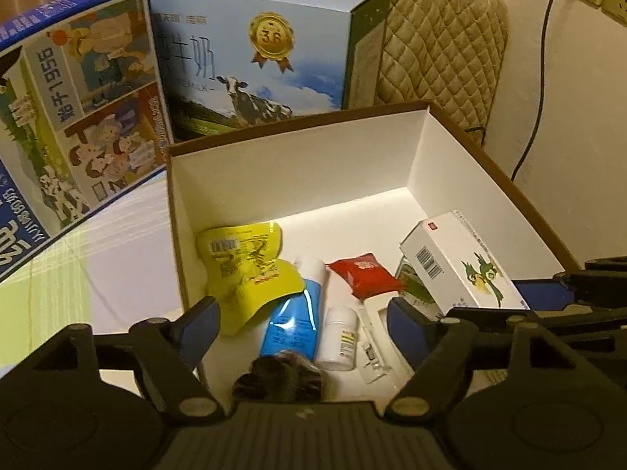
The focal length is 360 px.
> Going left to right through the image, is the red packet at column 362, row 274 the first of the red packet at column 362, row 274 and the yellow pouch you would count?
no
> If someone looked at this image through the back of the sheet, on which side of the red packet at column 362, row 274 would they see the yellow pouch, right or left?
right
